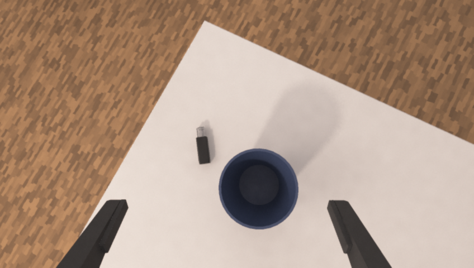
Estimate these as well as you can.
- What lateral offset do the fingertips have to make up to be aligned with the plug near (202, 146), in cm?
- The side-to-side move that centers the gripper on the plug near (202, 146) is 4.7 cm left.
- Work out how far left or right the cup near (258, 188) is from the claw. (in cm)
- Measured left/right from the fingertips, the cup near (258, 188) sits 3.5 cm right.
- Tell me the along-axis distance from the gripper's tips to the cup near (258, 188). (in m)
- Along the gripper's pointing direction, the cup near (258, 188) lies ahead of the fingertips by 0.197 m.
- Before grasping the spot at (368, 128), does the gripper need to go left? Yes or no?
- no
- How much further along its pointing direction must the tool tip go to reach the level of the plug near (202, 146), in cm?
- The along-axis distance from the fingertips to the plug near (202, 146) works out to 23.7 cm.
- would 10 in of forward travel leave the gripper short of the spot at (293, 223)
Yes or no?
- no
